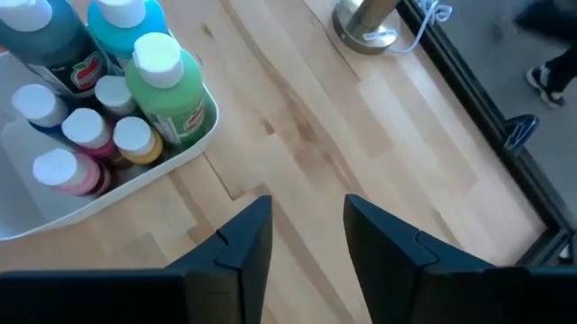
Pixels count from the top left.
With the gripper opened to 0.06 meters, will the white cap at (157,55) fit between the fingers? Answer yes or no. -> yes
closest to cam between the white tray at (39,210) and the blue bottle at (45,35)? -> The blue bottle is nearer the lens.
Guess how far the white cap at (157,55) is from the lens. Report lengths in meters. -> Close to 0.173 meters.
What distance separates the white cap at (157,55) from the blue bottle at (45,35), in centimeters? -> I get 7.9 centimeters.
